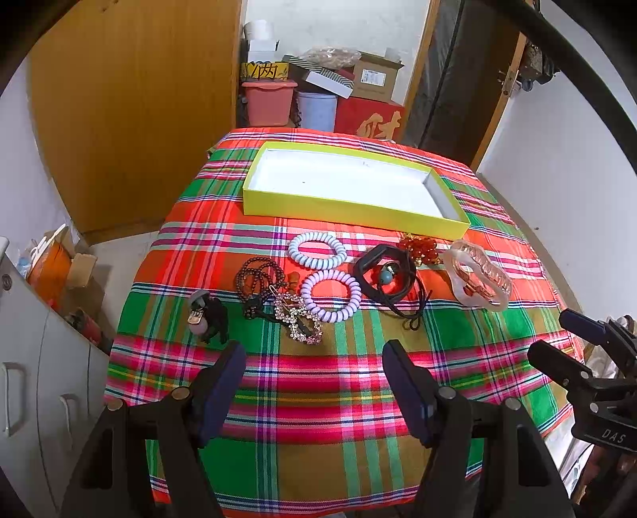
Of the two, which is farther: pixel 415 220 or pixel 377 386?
pixel 415 220

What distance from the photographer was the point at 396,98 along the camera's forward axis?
108.5cm

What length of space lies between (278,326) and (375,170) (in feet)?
0.983

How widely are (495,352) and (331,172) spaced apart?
1.044ft

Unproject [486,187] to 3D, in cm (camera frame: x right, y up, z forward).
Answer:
(146.5, 78.4, 162.0)

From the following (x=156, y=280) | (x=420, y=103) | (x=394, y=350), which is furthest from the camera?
(x=420, y=103)

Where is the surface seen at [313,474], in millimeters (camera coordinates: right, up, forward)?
(-2, -128, 122)

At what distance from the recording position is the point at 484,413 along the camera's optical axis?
0.204 feet

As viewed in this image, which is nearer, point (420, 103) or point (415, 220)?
point (415, 220)

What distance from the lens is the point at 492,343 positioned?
0.654ft

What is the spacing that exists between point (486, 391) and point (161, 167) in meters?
0.987

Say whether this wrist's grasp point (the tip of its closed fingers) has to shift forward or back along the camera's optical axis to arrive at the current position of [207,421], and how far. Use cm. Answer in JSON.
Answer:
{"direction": "back", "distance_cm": 6.6}

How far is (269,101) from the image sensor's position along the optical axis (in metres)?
0.777

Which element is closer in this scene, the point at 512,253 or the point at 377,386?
the point at 377,386

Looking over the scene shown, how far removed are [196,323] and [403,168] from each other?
1.214ft

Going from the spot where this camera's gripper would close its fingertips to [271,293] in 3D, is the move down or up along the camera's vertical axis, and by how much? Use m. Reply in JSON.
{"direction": "up", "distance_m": 0.023}

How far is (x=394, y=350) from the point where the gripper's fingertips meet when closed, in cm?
4.5

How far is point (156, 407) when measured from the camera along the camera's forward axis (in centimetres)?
6.5

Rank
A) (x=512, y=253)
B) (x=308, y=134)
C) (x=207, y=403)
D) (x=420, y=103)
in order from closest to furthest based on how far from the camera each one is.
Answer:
(x=207, y=403), (x=512, y=253), (x=308, y=134), (x=420, y=103)

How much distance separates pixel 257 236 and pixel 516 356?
1.022ft

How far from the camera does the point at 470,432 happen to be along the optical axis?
0.052m

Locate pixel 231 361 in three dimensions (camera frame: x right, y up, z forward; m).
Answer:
(-0.035, -0.034, 0.093)

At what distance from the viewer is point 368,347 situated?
18.5cm

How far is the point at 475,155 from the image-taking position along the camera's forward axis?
98.2 centimetres

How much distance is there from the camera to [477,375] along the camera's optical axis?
0.579 feet

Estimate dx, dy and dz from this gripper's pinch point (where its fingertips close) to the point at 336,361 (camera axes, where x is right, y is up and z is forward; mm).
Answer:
(15, -27, 45)

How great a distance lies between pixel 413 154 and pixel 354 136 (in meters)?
0.135
